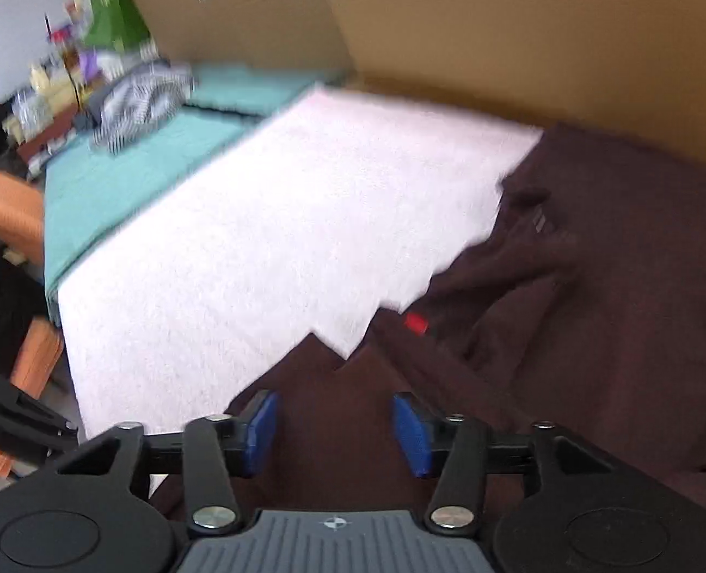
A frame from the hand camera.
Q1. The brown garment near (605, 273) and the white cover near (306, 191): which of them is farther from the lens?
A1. the white cover

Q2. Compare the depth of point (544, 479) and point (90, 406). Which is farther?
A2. point (90, 406)

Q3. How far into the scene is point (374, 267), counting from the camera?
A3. 258 mm

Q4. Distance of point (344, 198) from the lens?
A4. 322 mm

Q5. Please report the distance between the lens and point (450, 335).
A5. 171 mm

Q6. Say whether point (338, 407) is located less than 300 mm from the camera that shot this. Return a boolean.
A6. true

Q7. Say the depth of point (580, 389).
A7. 151 mm

